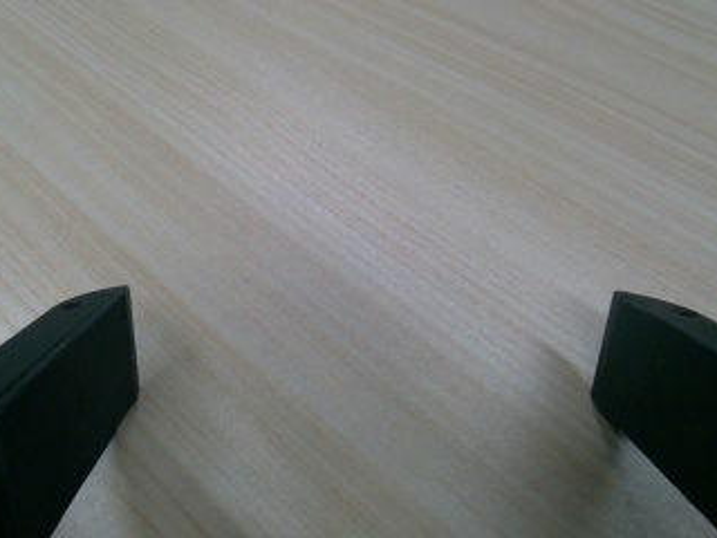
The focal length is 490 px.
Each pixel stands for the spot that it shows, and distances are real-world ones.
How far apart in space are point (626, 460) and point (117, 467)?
0.097 meters

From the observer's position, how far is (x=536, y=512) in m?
0.092

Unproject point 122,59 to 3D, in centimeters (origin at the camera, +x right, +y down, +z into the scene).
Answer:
(-6.9, -6.1, 13.6)

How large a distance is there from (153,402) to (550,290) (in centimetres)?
8.9

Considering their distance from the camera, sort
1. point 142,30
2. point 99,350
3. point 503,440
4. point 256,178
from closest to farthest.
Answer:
1. point 99,350
2. point 503,440
3. point 256,178
4. point 142,30

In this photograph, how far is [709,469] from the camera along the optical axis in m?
0.071

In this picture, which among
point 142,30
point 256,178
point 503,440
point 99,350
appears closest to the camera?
point 99,350

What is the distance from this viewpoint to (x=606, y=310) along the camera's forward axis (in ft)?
0.368

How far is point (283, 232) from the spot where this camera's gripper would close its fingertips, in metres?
0.023

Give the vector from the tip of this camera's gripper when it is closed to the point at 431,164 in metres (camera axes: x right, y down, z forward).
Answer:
(0.020, -0.033, 0.014)

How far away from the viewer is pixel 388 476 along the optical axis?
92 millimetres

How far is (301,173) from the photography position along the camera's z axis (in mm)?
122

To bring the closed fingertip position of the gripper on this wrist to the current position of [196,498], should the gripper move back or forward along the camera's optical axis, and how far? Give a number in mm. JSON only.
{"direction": "back", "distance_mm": 25}

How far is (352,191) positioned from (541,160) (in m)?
0.050

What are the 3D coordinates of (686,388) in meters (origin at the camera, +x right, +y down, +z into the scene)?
(0.046, 0.017, 0.073)

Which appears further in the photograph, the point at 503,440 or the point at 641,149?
the point at 641,149

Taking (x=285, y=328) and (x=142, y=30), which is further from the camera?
(x=142, y=30)

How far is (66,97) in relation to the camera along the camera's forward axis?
0.128m

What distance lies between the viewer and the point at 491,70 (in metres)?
0.144

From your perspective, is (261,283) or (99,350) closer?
(99,350)

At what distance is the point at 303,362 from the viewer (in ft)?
0.331

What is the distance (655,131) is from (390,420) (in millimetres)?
107

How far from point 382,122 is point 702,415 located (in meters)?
0.095

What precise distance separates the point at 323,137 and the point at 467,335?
62 mm

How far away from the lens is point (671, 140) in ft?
0.448

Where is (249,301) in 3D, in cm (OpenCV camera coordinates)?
(-2.4, 0.7, 10.6)

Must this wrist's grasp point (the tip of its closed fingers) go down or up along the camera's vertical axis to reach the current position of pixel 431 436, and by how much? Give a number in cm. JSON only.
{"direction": "down", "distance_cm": 2.6}
